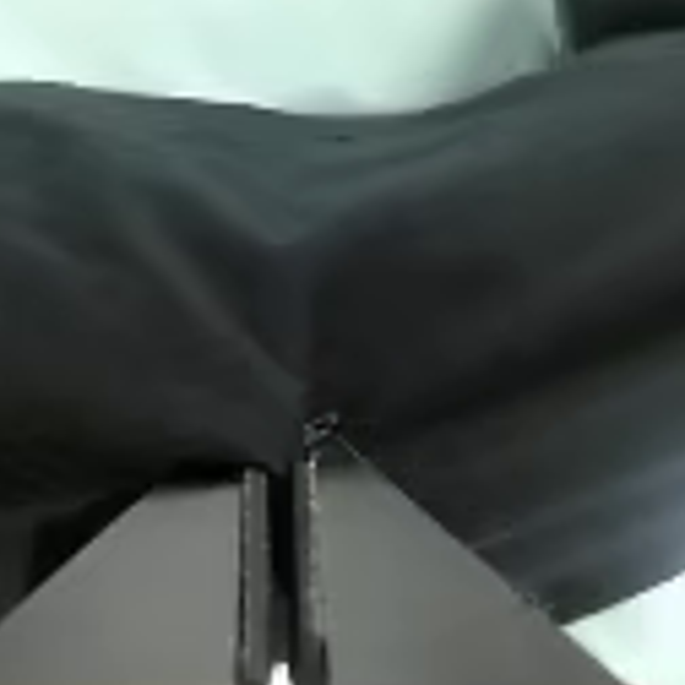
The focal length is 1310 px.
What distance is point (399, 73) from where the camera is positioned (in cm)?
33.8

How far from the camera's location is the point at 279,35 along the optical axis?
309mm

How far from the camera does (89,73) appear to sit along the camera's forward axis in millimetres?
275

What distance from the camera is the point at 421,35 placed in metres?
0.34
